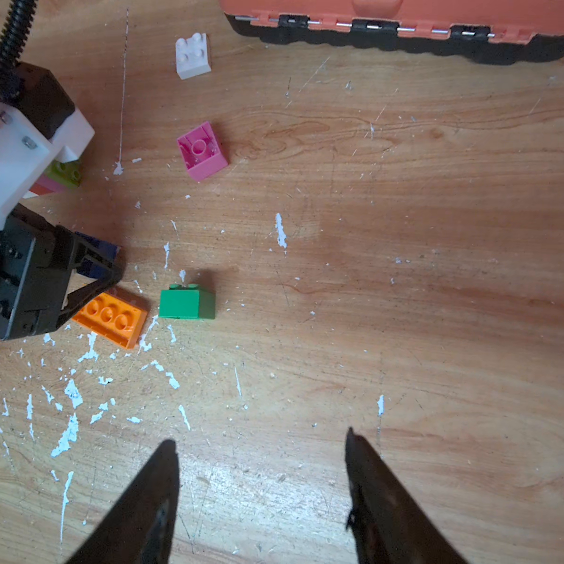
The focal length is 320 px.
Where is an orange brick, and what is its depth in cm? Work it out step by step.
Location: (107, 316)
Edge pixels: (101, 335), (119, 299)
Apparent span = sqrt((119 - 101)**2 + (335 - 299)**2) = 40 px
Physical span ~ 3.3 cm
Distance from the camera = focal length * physical span / apparent span = 320 * 3.3 / 40 = 26.4 cm
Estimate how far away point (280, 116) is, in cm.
27.6
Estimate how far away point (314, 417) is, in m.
0.229
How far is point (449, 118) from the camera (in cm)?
24.1
